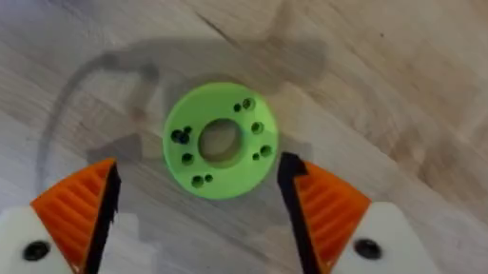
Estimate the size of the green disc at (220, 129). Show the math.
Physical size ≈ 8.7 cm
Opposite edges: (220, 83), (220, 198)
Apparent size = 198 − 83 = 115 px
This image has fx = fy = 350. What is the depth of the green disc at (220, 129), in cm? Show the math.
Depth = focal length × physical size ÷ apparent size = 350 × 8.7 ÷ 115 = 26.5 cm
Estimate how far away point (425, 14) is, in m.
0.28
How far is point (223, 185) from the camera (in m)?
0.27
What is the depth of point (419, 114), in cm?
29.7
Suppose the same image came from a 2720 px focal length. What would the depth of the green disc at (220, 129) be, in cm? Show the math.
Depth = focal length × physical size ÷ apparent size = 2720 × 8.7 ÷ 115 = 205.8 cm
